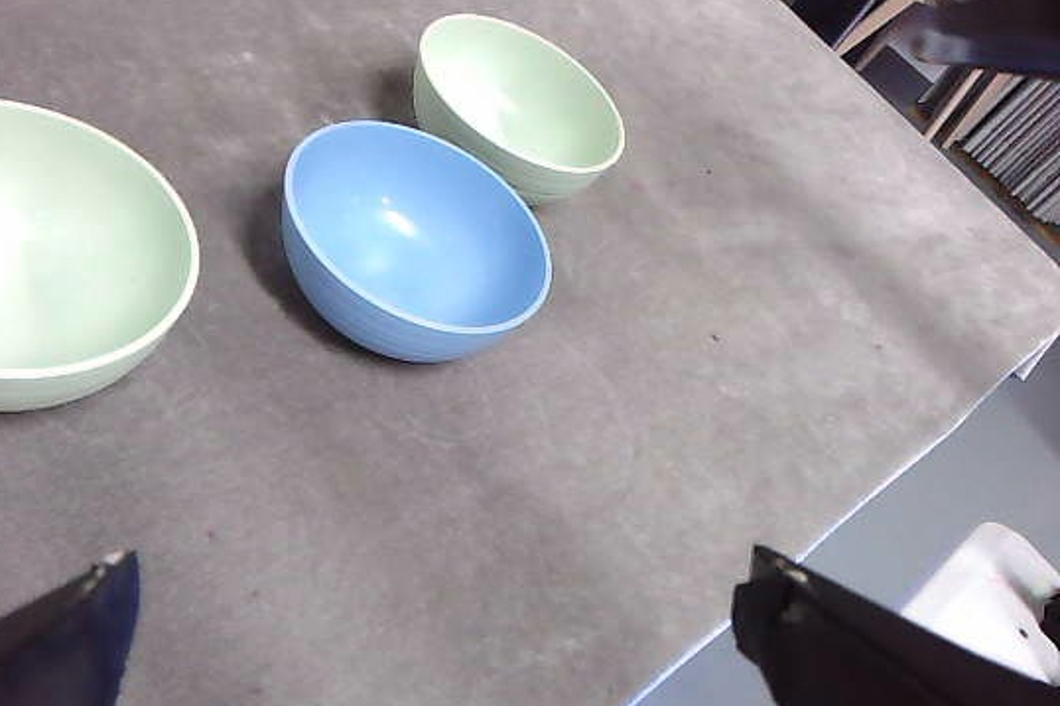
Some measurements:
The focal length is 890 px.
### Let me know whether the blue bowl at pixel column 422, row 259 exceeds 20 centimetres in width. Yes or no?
no

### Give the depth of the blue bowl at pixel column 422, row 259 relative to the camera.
The blue bowl at pixel column 422, row 259 sits about 48.4 centimetres away.

